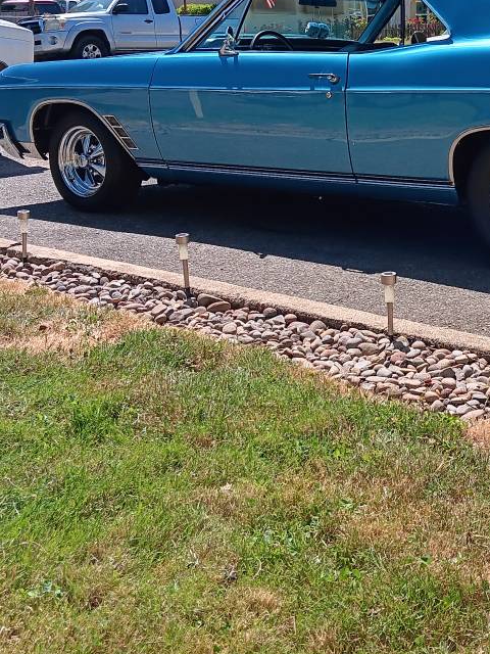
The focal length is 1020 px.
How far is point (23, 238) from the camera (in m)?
5.609
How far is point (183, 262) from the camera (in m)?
4.852
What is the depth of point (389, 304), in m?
4.195
